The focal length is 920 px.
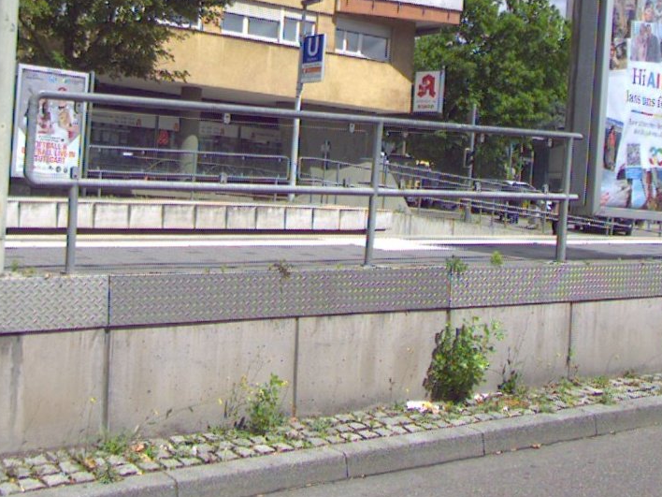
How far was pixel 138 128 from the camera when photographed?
32.7 metres

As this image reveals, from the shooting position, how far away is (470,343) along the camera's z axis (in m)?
6.23

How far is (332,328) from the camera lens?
555 cm

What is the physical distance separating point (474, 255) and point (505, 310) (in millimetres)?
436

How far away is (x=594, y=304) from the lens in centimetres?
707

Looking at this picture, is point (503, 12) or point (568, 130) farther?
point (503, 12)

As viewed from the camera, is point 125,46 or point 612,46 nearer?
point 612,46

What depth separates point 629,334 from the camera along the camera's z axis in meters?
7.41

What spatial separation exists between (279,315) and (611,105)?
3.34 m

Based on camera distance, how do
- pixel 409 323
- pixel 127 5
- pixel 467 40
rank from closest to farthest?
pixel 409 323 < pixel 127 5 < pixel 467 40

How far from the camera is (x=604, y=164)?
7.19 meters

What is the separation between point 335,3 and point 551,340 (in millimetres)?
27362

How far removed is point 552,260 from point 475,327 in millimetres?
937

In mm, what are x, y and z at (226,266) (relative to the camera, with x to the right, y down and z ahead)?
(-586, 93, 5103)

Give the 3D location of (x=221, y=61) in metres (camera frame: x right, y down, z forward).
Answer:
(-3.69, -6.01, 30.29)

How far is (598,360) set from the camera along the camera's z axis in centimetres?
710

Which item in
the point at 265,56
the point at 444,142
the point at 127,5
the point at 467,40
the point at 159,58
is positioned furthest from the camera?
the point at 444,142

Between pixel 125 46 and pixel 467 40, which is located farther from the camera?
pixel 467 40

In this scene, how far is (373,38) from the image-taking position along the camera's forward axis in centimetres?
3573

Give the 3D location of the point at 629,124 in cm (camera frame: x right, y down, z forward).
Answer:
(226, -92, 737)

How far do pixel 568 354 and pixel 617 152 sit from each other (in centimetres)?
153

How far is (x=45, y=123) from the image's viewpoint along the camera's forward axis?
611 inches

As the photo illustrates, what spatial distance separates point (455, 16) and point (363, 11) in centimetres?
981
